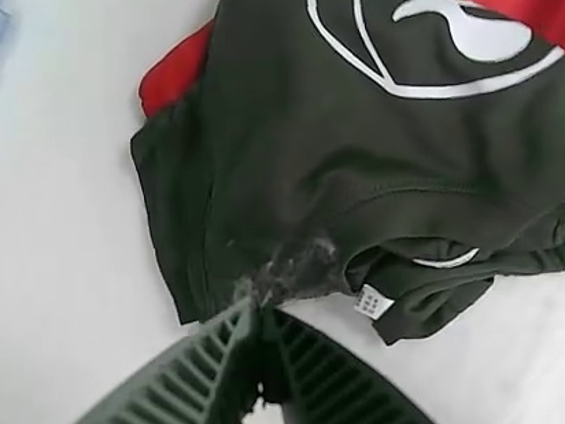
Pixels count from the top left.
How far away does the dark olive shirt located at (407, 150) sit from the point where this was shot? A rough figure will do. Tell me briefly.

263mm from the camera.

How much distance lies between point (350, 276) and the dark olive shirt located at (407, 150), point to point? A rough figure will do. Tell me briefly.

About 61mm, straight-line.

Point (425, 320): less than 130mm from camera? Reply YES or NO.

NO

Which lies at a shorter distance from the camera: point (43, 80) or point (362, 299)? Tell me briefly.

Point (362, 299) is nearer the lens.

Is the distance from the camera to point (387, 360) greater than the distance to point (74, 347)? Reply YES or NO.

NO

